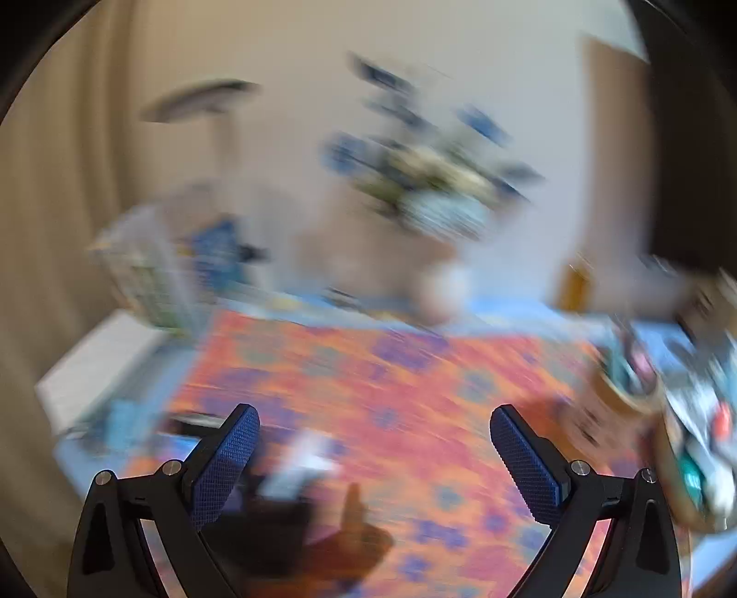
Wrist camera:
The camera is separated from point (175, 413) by 344 millimetres.
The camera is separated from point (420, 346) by 431 millimetres.
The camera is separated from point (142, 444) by 294 millimetres.
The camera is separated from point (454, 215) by 336 millimetres.
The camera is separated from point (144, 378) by 380 millimetres.
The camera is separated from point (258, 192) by 488 millimetres.
